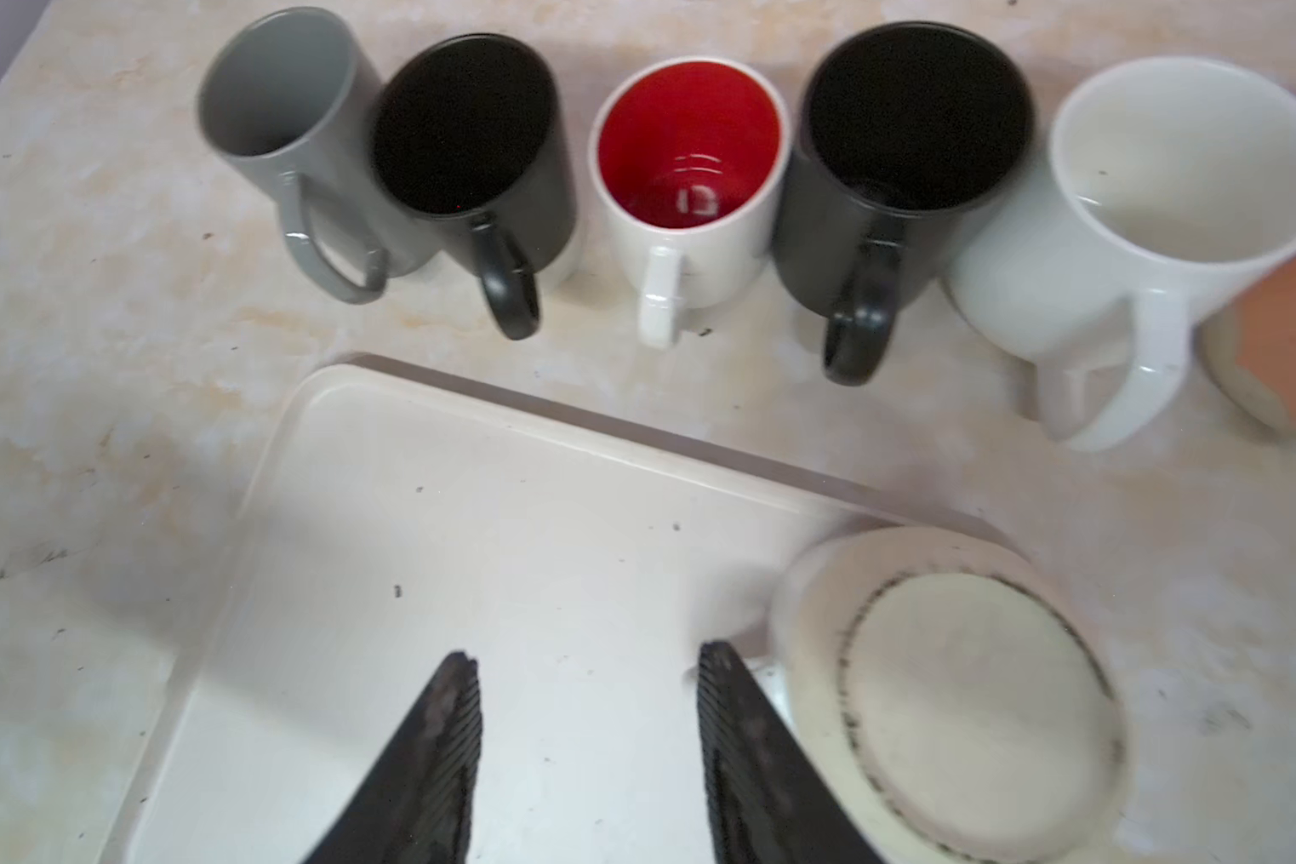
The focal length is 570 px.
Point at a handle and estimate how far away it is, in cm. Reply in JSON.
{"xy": [503, 267], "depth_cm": 23.6}
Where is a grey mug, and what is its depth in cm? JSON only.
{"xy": [288, 87], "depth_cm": 28.9}
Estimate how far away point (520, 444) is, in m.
0.298
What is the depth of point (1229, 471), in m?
0.237
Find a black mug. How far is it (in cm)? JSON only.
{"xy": [917, 105], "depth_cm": 24.0}
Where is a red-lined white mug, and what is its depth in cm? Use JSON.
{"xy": [690, 133], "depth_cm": 28.3}
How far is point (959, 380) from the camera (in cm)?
26.8
